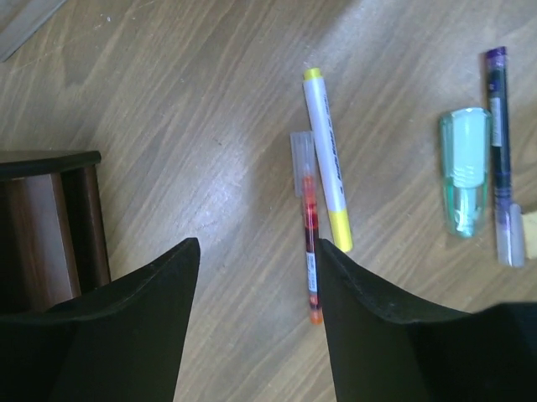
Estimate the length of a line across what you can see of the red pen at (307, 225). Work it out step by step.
Physical span ≈ 14.1 cm
Edge pixels: (301, 133), (314, 323)
Span in pixels = √((314 − 301)² + (323 − 133)²) = 190 px
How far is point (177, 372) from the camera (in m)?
0.113
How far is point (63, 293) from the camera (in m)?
0.211
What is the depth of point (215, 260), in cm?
24.7
